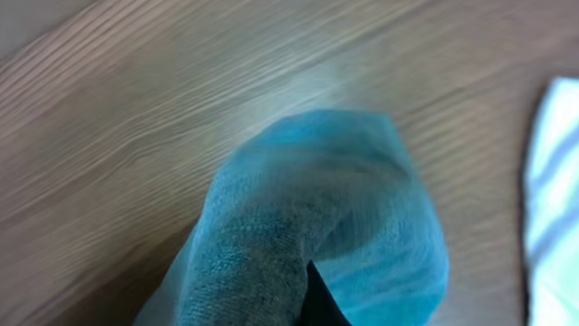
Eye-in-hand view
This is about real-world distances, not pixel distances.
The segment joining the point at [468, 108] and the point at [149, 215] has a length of 33.7 cm.
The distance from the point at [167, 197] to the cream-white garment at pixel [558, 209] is 36.0 cm.
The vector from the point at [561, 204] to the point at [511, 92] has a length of 10.4 cm.
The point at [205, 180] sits 31.4 cm from the camera.
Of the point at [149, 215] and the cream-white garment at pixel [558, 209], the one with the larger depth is the point at [149, 215].
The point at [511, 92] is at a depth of 27.2 cm.
